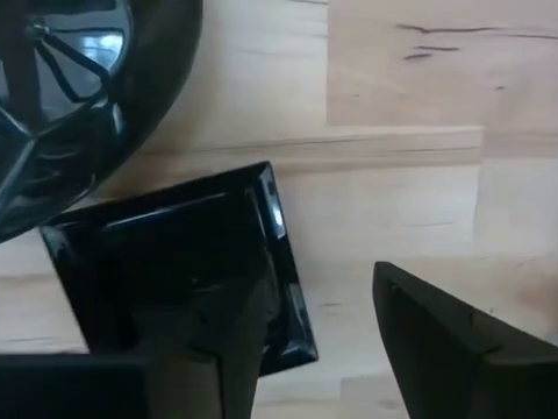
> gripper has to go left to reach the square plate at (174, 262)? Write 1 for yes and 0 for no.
1
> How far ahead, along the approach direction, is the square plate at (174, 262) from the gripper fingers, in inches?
0.2 inches
